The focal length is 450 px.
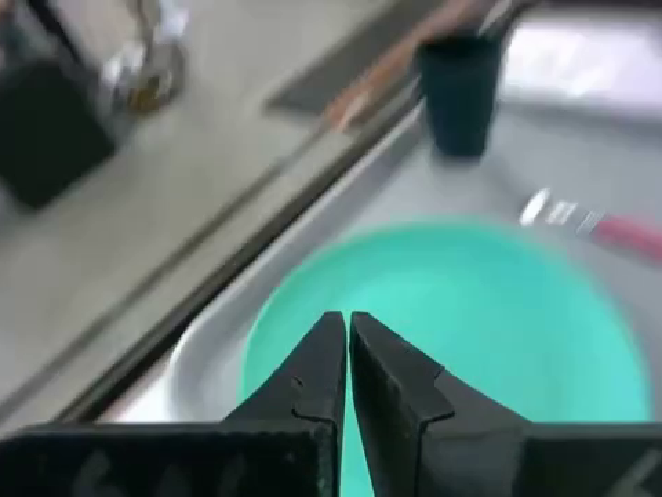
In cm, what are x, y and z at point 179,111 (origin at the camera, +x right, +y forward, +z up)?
(-93.6, 271.1, 84.8)

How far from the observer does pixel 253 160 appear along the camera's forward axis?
214.1 centimetres

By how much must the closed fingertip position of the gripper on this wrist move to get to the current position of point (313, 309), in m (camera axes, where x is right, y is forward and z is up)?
(-0.018, 0.251, -0.030)

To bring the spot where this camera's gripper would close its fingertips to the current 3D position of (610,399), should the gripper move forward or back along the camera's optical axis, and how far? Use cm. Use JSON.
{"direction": "forward", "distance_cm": 15.8}

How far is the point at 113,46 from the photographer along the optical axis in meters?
3.41

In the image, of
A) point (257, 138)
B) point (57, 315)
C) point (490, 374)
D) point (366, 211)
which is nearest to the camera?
point (490, 374)

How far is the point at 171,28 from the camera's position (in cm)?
338.3

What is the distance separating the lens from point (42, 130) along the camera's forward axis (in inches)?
81.61

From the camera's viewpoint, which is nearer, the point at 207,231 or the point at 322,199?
the point at 322,199

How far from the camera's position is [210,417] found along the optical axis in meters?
0.31

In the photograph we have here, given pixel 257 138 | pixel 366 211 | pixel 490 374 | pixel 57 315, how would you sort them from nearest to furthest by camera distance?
pixel 490 374 → pixel 366 211 → pixel 57 315 → pixel 257 138

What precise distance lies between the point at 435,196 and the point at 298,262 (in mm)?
143

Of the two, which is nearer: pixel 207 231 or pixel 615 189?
pixel 615 189

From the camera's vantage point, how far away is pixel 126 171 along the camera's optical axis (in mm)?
2351

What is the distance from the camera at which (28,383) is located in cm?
147.1

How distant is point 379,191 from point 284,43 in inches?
114.25

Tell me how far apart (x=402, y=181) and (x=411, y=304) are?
0.15m

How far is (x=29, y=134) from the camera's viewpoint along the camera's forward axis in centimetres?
203.5

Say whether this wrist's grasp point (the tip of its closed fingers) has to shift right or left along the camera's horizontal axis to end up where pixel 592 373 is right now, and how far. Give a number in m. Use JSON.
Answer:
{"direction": "right", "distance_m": 0.157}

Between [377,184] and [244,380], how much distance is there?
0.23m

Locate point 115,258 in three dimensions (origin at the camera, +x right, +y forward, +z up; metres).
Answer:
(-0.926, 1.857, -0.044)

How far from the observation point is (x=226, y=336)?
1.183 ft

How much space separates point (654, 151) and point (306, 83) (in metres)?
2.33

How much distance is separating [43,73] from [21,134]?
30.2 cm

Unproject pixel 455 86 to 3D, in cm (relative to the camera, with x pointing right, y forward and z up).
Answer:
(10.9, 39.9, 14.2)

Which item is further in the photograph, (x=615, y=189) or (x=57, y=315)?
(x=57, y=315)

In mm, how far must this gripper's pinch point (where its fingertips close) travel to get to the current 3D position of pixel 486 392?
221
